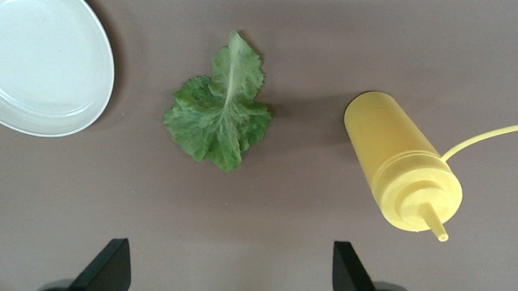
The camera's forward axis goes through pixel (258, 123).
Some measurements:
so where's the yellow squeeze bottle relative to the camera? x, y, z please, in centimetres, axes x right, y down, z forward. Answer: (11.6, 4.5, 25.7)
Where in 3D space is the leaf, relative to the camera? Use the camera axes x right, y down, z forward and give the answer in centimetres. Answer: (-5.0, -0.4, 40.8)
